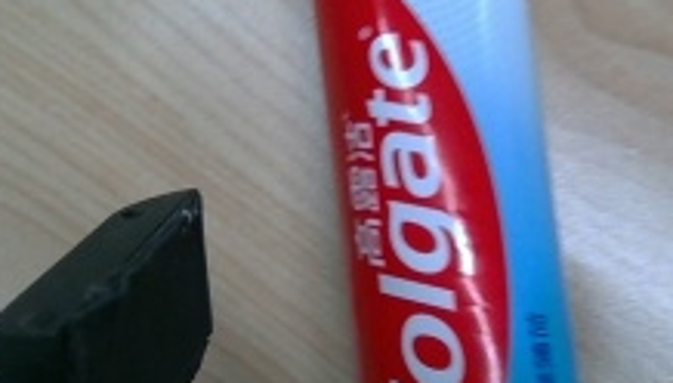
How far is the point at (149, 291) from where the picture was taken in cm? Digits only.
Answer:
8.0
distance camera the point at (192, 171)
(in cm) Digits only.
Answer:
14.8
Tell me the distance between the camera and the point at (248, 319). (in cm) Digits only.
Answer:
14.1
Which one's further back, the point at (146, 20) or the point at (183, 270)?
Answer:
point at (146, 20)
Less than 7 centimeters from the camera: is that where the point at (26, 183) is?
Answer:
Nope.
How far does the point at (143, 338) lie from the point of view of this shot in cm? Digits only.
Answer:
7.9
Find the real distance, not the image one, between the point at (146, 20) and the point at (248, 319). (in cm) Digits only.
Answer:
7.0
